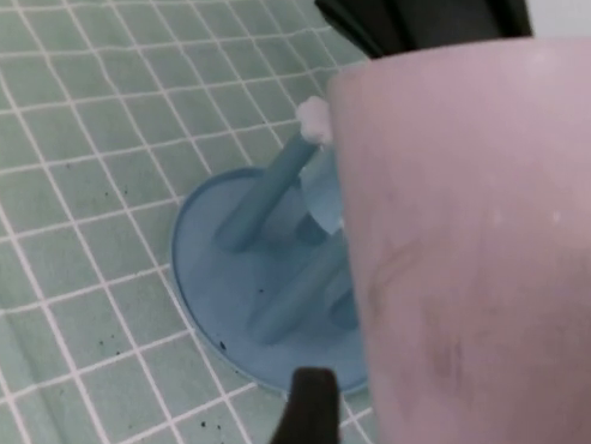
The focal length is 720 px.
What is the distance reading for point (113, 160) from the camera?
545mm

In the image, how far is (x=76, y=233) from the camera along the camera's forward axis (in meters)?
0.494

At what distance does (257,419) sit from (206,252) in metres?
0.125

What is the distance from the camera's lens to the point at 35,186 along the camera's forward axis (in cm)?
50.0

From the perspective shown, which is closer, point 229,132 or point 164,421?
point 164,421

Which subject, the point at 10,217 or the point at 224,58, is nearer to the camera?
the point at 10,217

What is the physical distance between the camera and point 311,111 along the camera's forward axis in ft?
1.474

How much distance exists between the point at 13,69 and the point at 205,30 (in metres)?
0.197

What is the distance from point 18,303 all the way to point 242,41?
0.359m

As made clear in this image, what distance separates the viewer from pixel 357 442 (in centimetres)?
50.0

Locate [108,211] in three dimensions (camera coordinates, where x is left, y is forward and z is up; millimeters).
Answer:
(135, 516, 7)

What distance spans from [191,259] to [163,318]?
0.165ft

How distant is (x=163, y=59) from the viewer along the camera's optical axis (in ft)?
2.080

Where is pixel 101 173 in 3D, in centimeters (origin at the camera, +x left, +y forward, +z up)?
(14.4, 53.3, 3.6)

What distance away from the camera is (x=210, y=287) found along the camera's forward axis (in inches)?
20.14

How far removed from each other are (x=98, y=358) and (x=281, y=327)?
0.121 metres

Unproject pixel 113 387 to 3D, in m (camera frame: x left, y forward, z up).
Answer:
(0.113, 0.445, -0.102)

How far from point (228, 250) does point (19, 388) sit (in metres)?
0.176

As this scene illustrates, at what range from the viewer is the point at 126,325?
1.549 feet

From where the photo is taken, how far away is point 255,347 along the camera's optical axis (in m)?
0.498
